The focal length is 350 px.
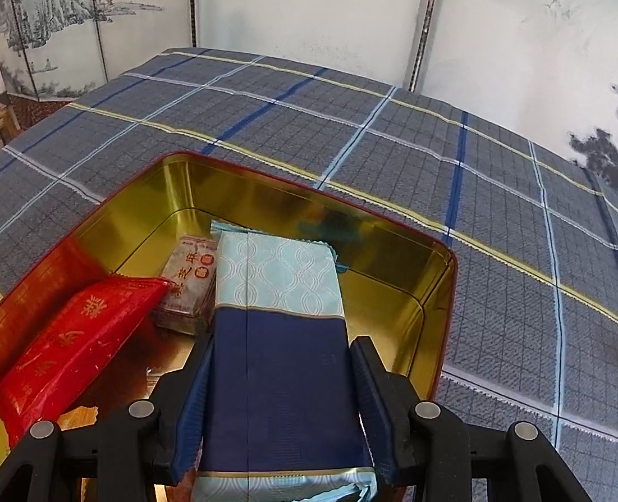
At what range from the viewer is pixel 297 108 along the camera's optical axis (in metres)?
0.354

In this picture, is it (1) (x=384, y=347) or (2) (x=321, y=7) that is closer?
(1) (x=384, y=347)

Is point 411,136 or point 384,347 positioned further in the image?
point 411,136

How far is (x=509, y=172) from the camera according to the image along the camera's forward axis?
329 mm

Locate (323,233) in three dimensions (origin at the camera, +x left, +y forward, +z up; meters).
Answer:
(-0.008, 0.195, 0.010)

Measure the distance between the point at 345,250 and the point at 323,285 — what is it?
0.063 meters

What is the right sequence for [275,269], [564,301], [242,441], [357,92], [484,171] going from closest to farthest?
[242,441], [275,269], [564,301], [484,171], [357,92]

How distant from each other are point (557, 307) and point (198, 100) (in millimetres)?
406

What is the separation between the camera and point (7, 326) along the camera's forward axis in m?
0.113

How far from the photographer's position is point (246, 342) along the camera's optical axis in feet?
0.358

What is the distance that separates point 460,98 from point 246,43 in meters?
0.447

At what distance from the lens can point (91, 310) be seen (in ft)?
0.454

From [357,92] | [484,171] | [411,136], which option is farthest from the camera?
[357,92]

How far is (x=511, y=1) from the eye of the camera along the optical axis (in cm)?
37.8

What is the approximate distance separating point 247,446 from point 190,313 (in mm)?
84

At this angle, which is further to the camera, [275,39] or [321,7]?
[275,39]

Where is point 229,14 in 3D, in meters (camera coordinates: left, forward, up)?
(0.158, 0.595, 0.502)

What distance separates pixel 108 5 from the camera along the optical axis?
704 millimetres

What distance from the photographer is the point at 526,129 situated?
1.697 feet

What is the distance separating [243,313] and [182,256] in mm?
71

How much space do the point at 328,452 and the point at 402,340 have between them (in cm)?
10.6

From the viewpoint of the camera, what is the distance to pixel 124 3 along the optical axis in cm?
67.4

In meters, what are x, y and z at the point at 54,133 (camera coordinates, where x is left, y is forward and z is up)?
(0.288, 0.299, 0.136)
